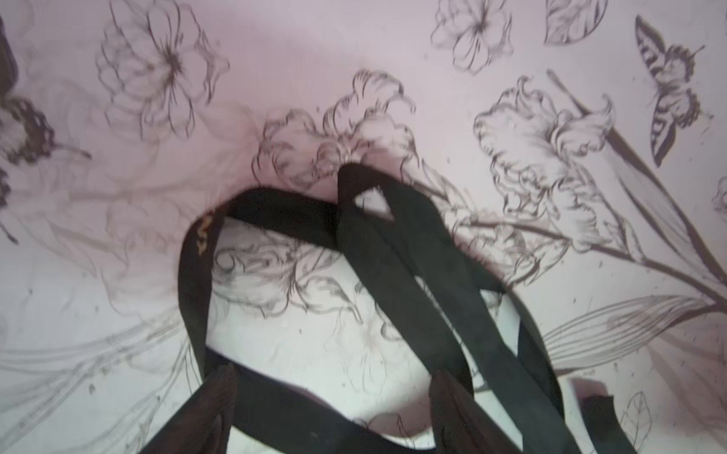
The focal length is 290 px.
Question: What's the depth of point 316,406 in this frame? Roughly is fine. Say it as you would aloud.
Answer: Fifteen centimetres

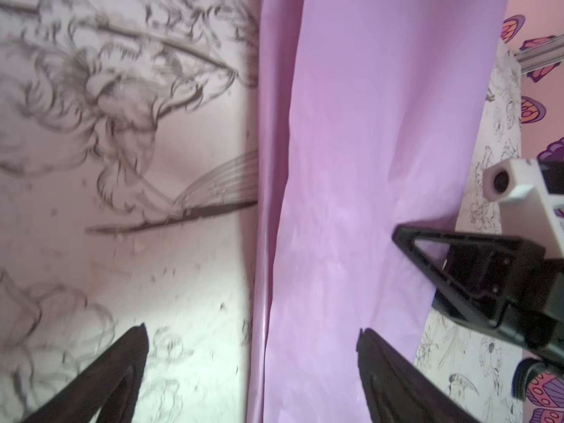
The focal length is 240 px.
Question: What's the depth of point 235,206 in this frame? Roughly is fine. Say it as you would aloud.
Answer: Fifteen centimetres

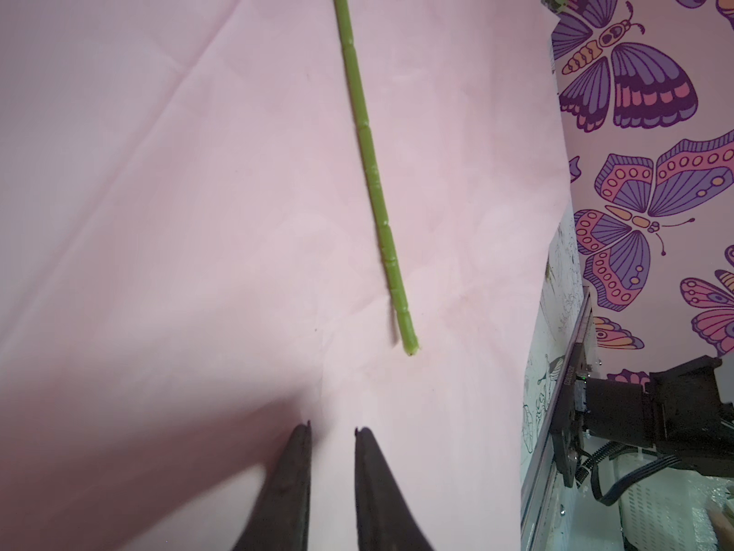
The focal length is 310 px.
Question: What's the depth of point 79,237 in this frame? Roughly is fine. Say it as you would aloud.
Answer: Five centimetres

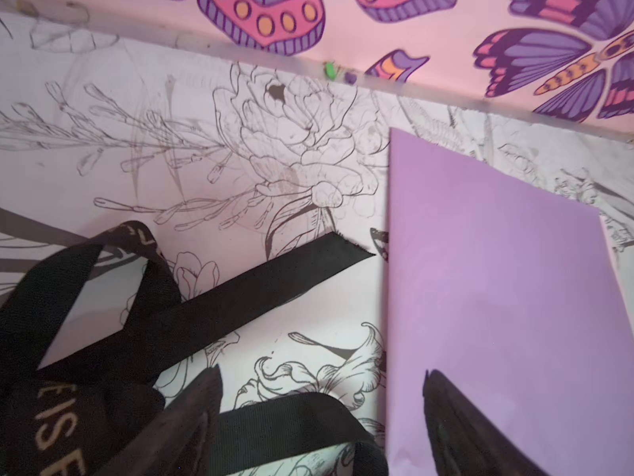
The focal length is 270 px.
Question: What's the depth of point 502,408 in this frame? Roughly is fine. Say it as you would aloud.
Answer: Nineteen centimetres

